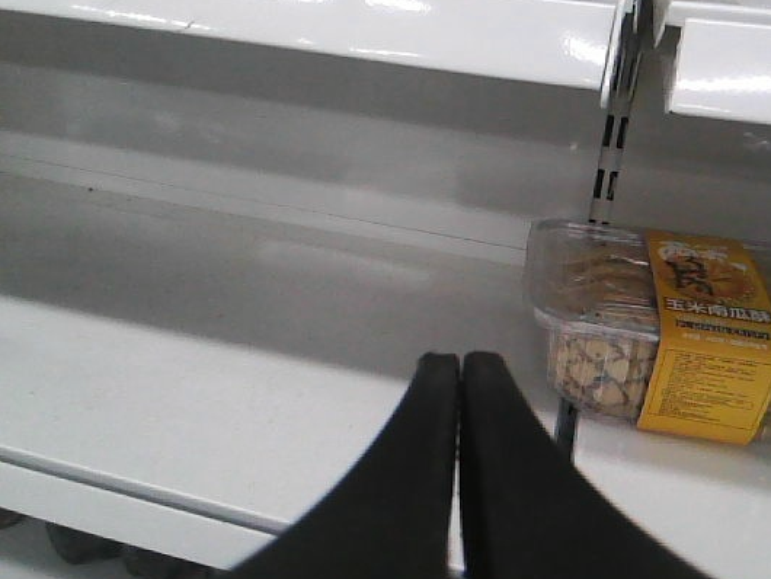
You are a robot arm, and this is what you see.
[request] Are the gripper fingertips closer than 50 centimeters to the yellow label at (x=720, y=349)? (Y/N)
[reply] Y
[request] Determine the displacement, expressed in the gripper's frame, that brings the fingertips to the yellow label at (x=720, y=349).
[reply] right: 15.8 centimeters, down: 15.4 centimeters, forward: 27.6 centimeters
